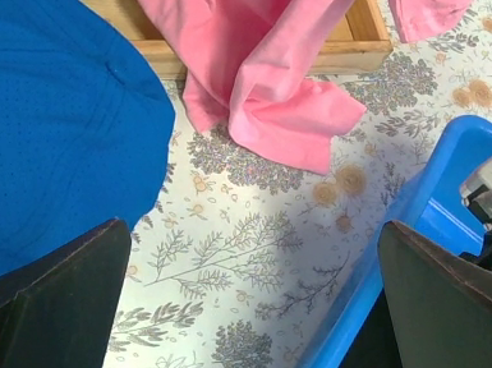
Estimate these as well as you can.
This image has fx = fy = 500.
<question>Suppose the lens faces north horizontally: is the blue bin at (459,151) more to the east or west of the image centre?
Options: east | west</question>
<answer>east</answer>
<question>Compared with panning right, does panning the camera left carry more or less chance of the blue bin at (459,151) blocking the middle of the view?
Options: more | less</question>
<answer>less</answer>
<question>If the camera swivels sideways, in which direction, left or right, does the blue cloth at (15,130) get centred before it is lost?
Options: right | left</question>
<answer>left</answer>
